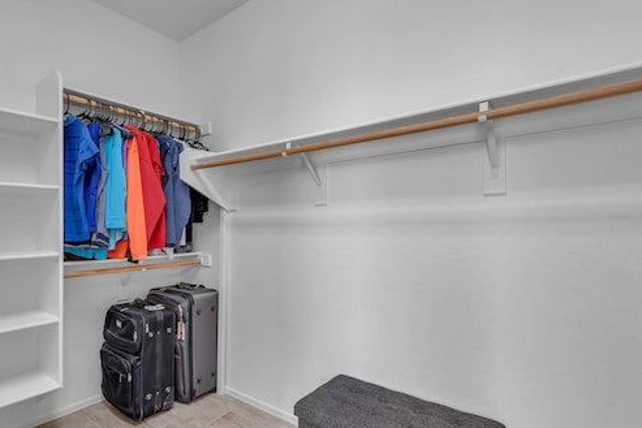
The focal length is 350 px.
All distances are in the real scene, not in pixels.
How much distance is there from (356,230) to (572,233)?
0.89 metres

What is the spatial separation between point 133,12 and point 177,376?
2.48m

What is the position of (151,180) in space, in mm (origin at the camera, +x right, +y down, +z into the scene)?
(-1044, -204, 2090)

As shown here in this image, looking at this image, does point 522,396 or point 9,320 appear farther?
point 9,320

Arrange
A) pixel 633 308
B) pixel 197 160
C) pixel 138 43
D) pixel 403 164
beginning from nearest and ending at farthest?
1. pixel 633 308
2. pixel 403 164
3. pixel 197 160
4. pixel 138 43

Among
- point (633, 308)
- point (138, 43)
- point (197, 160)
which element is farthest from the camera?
point (138, 43)

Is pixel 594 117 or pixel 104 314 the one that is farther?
pixel 104 314

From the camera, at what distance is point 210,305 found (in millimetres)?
2304

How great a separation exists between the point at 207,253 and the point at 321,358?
115 cm

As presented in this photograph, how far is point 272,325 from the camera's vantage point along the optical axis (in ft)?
6.93

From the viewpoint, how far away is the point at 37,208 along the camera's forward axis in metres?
1.93

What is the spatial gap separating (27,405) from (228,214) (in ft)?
5.19

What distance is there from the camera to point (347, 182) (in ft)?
6.00

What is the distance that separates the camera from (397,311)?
1663mm

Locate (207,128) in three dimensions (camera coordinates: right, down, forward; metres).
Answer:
(-0.83, -0.62, 2.51)

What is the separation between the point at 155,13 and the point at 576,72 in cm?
252

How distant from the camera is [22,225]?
1.87m

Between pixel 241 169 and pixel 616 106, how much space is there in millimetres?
1760

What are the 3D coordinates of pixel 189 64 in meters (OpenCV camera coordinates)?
(-1.03, -1.16, 2.70)

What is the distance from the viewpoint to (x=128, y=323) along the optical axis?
2.00m

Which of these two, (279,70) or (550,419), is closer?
(550,419)

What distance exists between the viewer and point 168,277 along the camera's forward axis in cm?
253

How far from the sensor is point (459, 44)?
1536 millimetres
